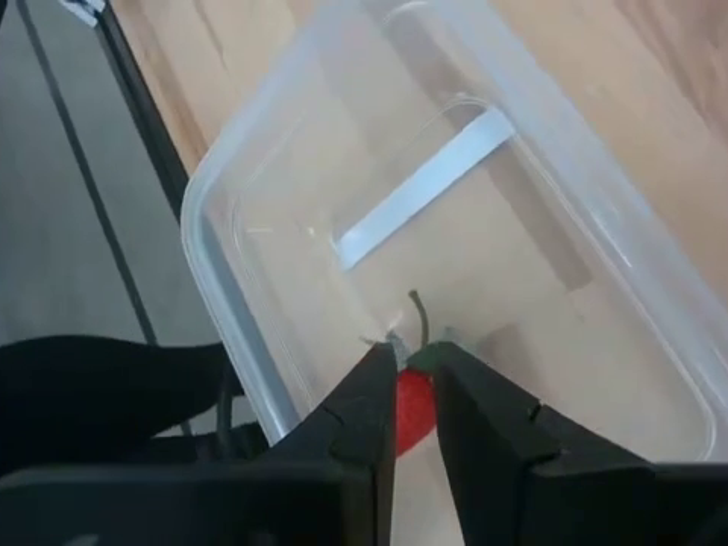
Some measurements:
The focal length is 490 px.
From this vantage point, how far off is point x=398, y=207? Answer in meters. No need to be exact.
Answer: Around 0.18 m.
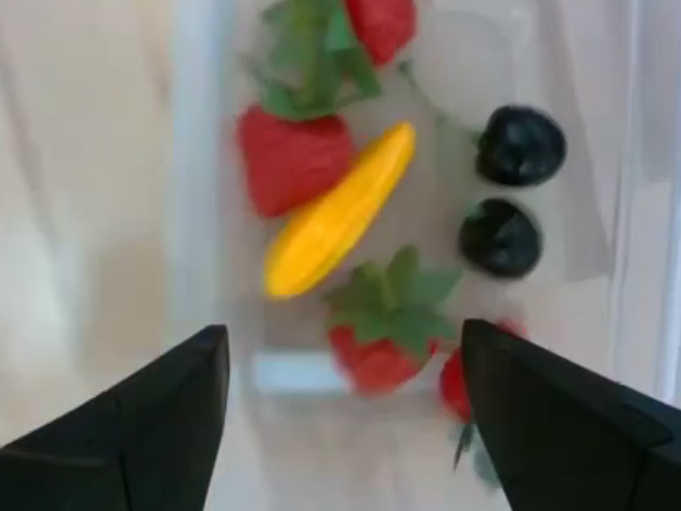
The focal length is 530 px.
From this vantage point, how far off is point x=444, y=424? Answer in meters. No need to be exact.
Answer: Around 0.18 m.
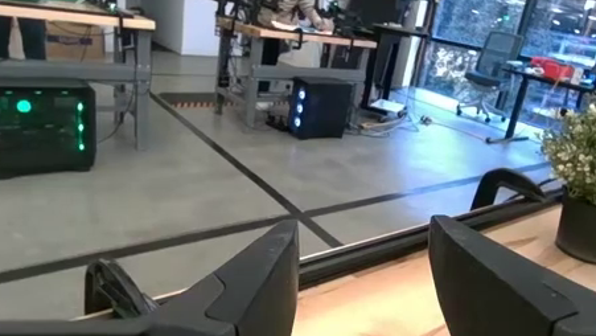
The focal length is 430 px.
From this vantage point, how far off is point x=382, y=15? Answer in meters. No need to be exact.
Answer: Around 3.93 m.
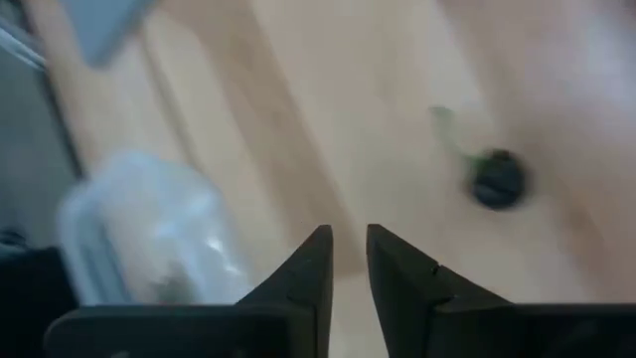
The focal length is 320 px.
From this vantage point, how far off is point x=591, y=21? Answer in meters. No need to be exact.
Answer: Around 0.12 m.
